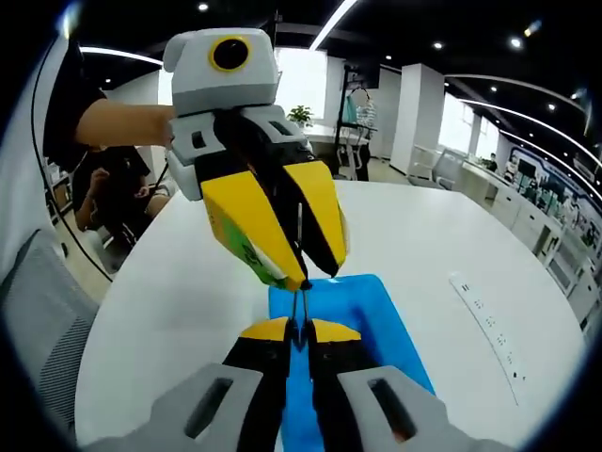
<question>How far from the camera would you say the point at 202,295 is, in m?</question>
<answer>0.225 m</answer>
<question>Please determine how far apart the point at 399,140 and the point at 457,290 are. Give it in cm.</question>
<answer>421.4 cm</answer>
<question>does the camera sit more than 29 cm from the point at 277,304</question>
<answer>no</answer>
